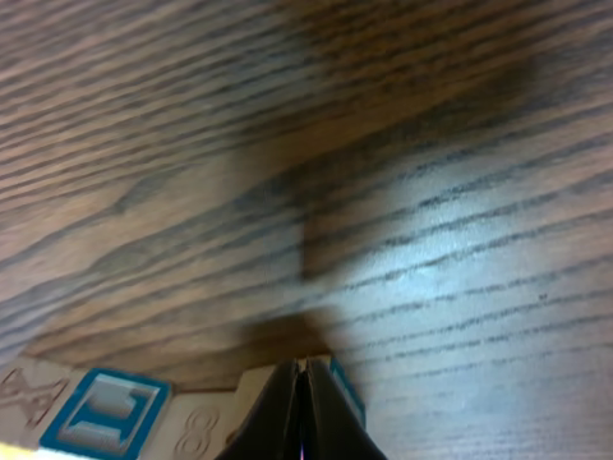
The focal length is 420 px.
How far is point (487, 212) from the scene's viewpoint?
3.61 inches

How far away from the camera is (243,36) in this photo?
0.08 m

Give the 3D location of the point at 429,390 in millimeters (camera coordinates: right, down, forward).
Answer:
(37, 48, 124)

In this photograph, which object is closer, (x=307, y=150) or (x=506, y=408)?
(x=307, y=150)

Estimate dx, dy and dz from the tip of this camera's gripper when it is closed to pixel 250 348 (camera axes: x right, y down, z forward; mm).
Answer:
(-15, 2, 31)

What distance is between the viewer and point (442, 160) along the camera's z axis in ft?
0.29

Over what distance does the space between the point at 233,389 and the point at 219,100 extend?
95 mm

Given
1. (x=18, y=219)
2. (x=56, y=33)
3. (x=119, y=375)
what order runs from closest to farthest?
1. (x=56, y=33)
2. (x=18, y=219)
3. (x=119, y=375)

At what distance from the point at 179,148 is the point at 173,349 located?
0.227 feet

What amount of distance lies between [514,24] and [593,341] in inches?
3.20

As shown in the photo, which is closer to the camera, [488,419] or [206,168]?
[206,168]

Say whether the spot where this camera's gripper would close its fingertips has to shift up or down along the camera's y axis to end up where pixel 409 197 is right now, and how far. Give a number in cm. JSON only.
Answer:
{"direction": "up", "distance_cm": 4.2}

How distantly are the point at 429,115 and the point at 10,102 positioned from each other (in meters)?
0.10

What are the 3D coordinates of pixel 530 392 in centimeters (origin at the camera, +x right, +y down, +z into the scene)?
(6.4, 4.6, 11.8)

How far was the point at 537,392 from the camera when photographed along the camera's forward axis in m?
0.12

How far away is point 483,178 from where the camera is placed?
3.46 inches

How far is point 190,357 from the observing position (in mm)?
133

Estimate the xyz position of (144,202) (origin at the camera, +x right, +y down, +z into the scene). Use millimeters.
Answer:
(-41, -7, 104)

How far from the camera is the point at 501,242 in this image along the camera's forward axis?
0.312ft

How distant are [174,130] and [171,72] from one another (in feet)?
0.04

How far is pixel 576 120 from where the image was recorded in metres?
0.08

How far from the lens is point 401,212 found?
3.74 inches

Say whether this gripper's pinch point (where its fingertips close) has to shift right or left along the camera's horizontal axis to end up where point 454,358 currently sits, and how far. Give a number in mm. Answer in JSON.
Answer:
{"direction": "right", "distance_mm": 43}

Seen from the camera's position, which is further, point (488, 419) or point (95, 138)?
point (488, 419)

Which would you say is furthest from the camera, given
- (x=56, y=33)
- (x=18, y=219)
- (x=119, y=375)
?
(x=119, y=375)

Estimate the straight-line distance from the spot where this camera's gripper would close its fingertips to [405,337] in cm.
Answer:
3.5
